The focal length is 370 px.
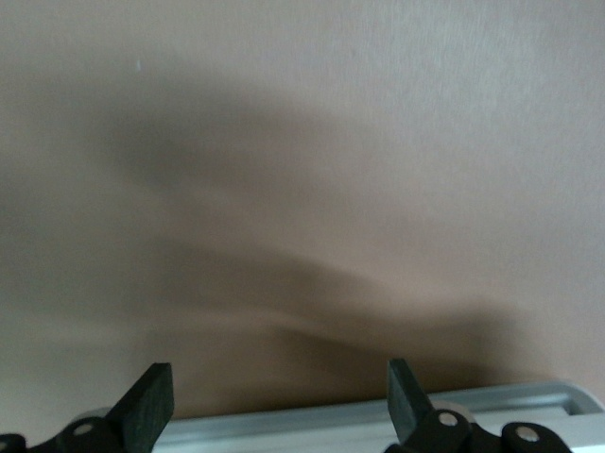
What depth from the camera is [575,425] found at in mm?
192

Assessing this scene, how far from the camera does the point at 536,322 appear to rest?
0.20 meters

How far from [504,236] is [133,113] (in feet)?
0.62

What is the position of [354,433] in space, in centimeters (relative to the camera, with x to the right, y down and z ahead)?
(2.8, 11.8, 21.1)

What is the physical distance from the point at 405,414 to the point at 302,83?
0.447 feet

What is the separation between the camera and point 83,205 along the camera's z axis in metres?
0.18

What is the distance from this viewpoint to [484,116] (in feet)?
0.54

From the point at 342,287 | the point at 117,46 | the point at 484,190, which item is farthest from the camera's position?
the point at 342,287

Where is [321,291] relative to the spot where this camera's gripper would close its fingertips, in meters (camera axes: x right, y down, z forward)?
(0.019, -0.029, 0.036)

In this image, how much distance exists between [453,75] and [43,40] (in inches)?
6.93

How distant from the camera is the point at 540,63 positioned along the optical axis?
155 millimetres

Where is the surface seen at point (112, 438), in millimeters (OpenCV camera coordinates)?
(-52, 56, 98)

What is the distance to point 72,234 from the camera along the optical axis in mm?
190

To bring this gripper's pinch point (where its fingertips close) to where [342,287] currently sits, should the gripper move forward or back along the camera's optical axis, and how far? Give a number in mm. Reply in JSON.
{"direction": "forward", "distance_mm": 35}

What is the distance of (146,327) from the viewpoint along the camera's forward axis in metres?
0.21

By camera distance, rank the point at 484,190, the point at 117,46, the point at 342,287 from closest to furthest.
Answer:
1. the point at 117,46
2. the point at 484,190
3. the point at 342,287

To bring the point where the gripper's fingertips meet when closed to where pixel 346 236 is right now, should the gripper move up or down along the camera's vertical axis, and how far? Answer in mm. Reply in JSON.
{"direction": "up", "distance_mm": 59}

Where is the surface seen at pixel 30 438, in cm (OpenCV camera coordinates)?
(-18.8, 14.2, 24.9)

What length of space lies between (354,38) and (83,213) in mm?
156

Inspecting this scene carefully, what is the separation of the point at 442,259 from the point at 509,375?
0.10 meters

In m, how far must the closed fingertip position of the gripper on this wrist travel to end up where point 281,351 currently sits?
0.05

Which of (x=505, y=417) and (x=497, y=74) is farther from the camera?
(x=505, y=417)

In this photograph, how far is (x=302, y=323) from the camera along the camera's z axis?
0.21m

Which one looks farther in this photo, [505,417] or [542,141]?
[505,417]

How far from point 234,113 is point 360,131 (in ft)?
0.19

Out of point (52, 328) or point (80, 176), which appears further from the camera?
point (52, 328)

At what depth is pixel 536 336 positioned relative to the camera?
0.685 feet
